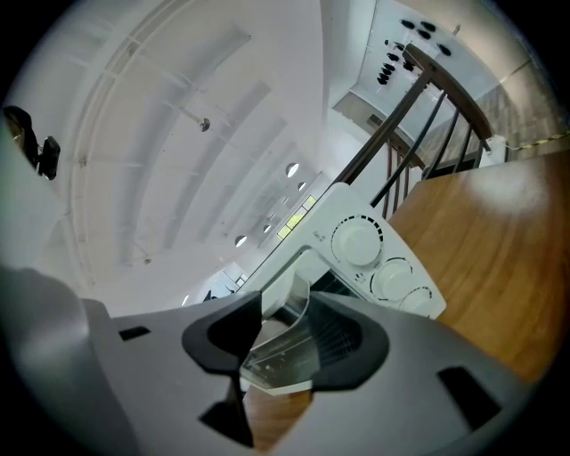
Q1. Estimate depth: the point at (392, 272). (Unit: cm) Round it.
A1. 11 centimetres

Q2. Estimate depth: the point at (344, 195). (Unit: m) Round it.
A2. 0.12 metres

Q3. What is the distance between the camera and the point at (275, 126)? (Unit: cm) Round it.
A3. 347 centimetres

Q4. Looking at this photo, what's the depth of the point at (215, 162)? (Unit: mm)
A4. 3015 millimetres

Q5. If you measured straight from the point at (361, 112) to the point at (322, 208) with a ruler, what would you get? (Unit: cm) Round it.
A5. 402 centimetres

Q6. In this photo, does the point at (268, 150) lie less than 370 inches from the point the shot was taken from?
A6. yes

